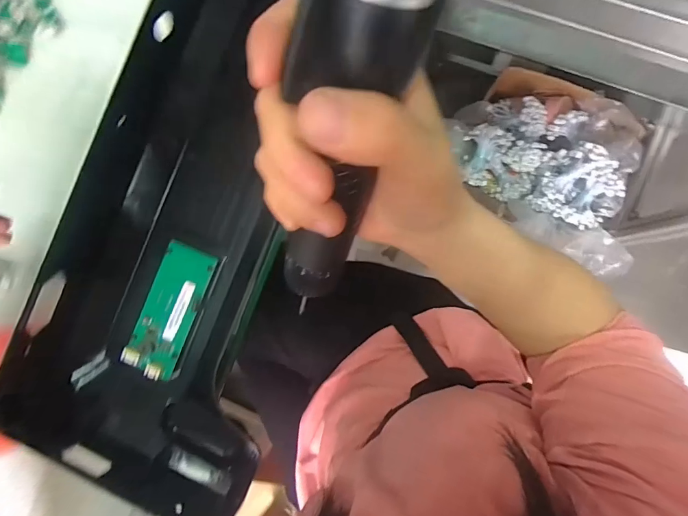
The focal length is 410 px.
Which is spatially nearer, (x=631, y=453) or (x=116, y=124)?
(x=631, y=453)

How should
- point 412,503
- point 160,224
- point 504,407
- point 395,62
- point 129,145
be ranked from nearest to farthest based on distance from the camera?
point 395,62, point 412,503, point 504,407, point 129,145, point 160,224

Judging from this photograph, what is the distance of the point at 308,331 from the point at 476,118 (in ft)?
1.970

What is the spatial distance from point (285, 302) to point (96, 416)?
10.69 inches

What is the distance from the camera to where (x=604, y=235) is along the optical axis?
2.687 ft

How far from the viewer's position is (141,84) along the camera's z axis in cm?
31.9

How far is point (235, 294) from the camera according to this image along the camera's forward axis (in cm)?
35.3

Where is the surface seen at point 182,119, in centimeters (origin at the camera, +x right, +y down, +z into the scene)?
(-14.2, -12.2, 35.7)

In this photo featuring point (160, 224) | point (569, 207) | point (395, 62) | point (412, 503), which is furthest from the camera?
point (569, 207)

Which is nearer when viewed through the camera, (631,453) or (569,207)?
(631,453)

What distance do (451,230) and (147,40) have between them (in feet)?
0.900

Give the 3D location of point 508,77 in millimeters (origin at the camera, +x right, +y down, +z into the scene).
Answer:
(358, -391, 883)

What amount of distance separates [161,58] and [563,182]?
77.1 centimetres

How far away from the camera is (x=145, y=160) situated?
34.6 centimetres

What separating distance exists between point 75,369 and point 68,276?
85mm

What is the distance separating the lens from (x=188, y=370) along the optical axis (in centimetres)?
35.5

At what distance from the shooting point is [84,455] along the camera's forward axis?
0.303m

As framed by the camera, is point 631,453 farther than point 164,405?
No

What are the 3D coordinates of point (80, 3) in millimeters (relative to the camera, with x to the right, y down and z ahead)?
(-264, -255, 407)

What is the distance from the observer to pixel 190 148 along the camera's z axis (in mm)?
370

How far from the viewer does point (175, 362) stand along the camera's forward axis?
13.86 inches

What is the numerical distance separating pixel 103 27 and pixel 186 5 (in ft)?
0.560

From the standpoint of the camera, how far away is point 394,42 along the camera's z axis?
12.8cm
